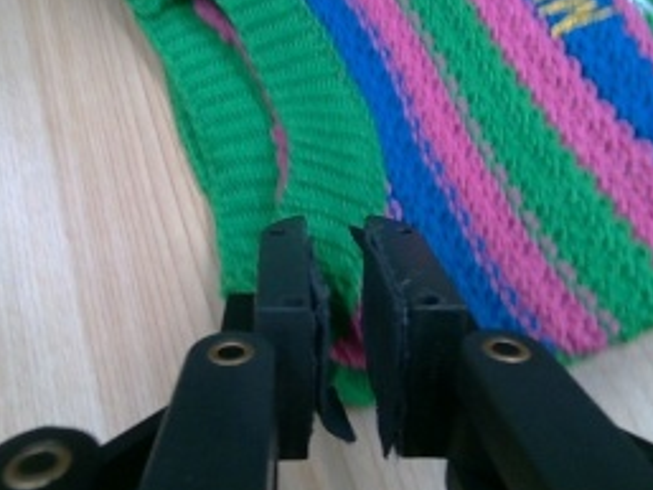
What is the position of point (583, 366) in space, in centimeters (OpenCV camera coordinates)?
(6.0, 2.8, 13.4)

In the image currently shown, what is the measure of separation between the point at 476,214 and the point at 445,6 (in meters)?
0.057

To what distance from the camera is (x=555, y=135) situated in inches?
5.09

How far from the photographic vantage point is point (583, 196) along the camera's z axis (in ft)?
0.427

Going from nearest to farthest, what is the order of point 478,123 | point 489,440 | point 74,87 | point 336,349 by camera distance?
point 489,440
point 336,349
point 478,123
point 74,87

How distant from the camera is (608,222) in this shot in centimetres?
12.9

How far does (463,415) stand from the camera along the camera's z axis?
74mm

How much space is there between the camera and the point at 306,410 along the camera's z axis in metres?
0.078

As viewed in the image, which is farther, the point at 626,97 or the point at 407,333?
the point at 626,97

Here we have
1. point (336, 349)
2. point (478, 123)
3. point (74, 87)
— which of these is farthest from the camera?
point (74, 87)

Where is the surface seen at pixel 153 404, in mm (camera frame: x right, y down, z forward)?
(-37, 34, 118)

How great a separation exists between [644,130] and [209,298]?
4.31 inches

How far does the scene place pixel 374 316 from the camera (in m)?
0.088

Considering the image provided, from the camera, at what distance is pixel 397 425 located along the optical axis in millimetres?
79

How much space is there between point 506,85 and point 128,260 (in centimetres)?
9.5

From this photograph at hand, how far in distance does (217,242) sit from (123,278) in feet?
0.079

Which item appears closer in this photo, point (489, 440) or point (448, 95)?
point (489, 440)

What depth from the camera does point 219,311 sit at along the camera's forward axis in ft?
0.417

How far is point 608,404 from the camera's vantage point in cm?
13.2

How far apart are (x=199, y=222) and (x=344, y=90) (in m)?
0.046

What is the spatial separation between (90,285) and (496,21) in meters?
0.113

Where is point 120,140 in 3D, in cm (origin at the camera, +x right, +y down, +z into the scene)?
(-5.4, -2.7, 13.9)

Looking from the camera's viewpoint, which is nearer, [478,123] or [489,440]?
[489,440]
